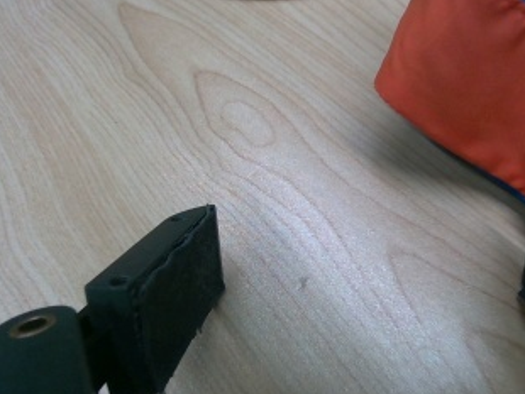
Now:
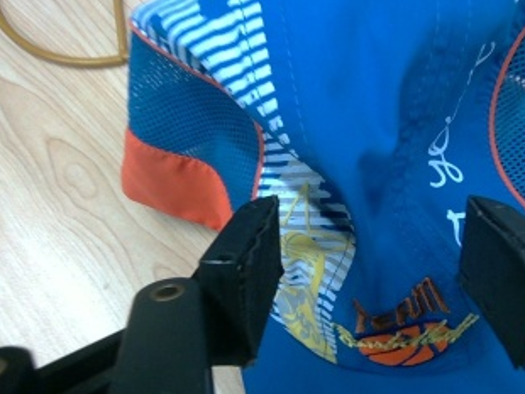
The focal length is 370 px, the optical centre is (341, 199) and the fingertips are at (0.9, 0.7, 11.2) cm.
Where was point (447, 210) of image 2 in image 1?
out of view
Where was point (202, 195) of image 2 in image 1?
[517, 108]
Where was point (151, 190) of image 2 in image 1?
[444, 85]
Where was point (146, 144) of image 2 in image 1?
out of view
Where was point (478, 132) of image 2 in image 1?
out of view
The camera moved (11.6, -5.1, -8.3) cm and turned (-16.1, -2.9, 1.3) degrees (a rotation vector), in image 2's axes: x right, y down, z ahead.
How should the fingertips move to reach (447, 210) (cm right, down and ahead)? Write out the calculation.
In image 1: out of view, so can't triangulate
Depth ≈ 12.3 cm
Right of the camera = (x − centre x) × depth / focal length = (447 − 341) × 12.3 / 370 = 3.5 cm
Down from the camera = (y − centre y) × depth / focal length = (210 − 199) × 12.3 / 370 = 0.4 cm
From the fingertips = (right, down, depth) − fingertips = (3.5, 0.4, 12.3) − (0.9, 0.7, 11.2) = (2.6, -0.3, 1.1) cm
Between the fingers? maybe
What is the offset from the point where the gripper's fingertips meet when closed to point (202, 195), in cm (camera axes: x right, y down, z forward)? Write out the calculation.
In image 1: (517, 108)
Lens distortion: small
Corrected for the turn = (517, 108) rotated by (16.1, 2.9, -1.3) degrees = (561, -24)
Shift in x = 561 − 202 = 359 px
Pixels from centre = 561 − 341 = 220 px
Depth = (focal length × move right − pixels from centre × move ahead) / shift = (370 × 11.6 − 220 × (-8.3)) / 359 = (4292 − (-1826)) / 359 = 6118 / 359 = 17.0 cm
Right of the camera = (x − centre x) × depth / focal length = (202 − 341) × 17.0 / 370 = -6.4 cm
Down from the camera = (y − centre y) × depth / focal length = (195 − 199) × 17.0 / 370 = -0.2 cm
From the fingertips = (right, down, depth) − fingertips = (-6.4, -0.2, 17.0) − (0.9, 0.7, 11.2) = (-7.3, -0.9, 5.8) cm
Between the fingers? no
